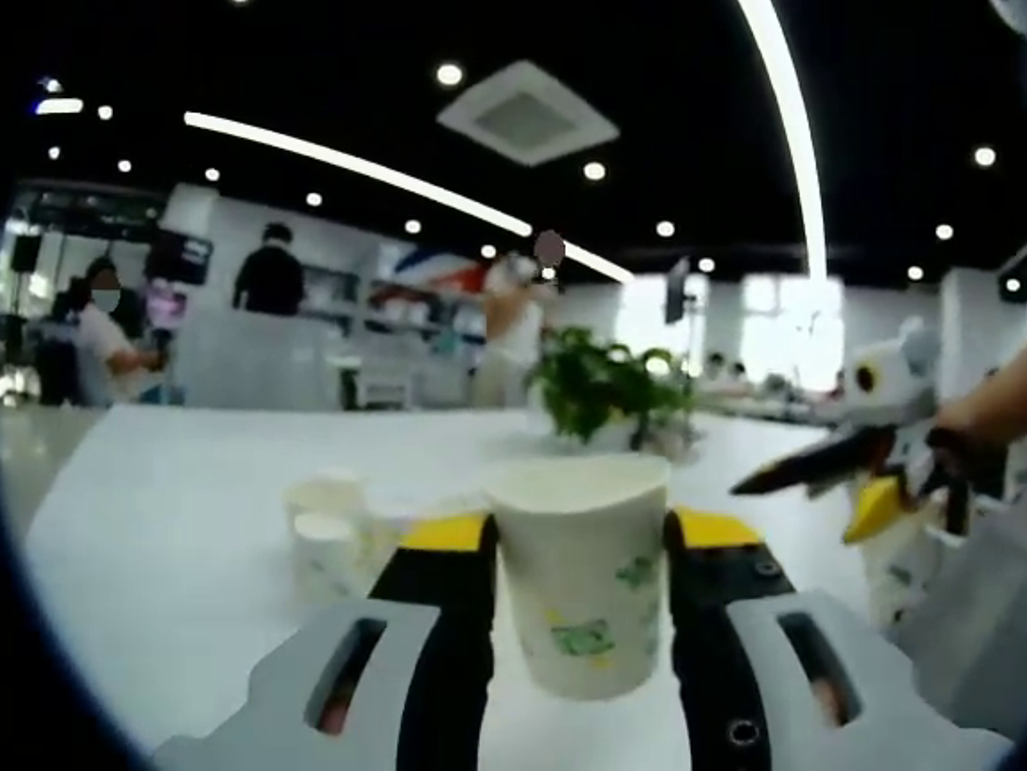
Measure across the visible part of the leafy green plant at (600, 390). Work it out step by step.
Real size ≈ 35.3 cm
Edge pixels: (532, 373), (681, 411)
Apparent size = √((681 - 532)² + (411 - 373)²) = 154 px
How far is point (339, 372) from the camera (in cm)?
244.7
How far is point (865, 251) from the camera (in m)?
3.767
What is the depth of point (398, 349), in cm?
319.1
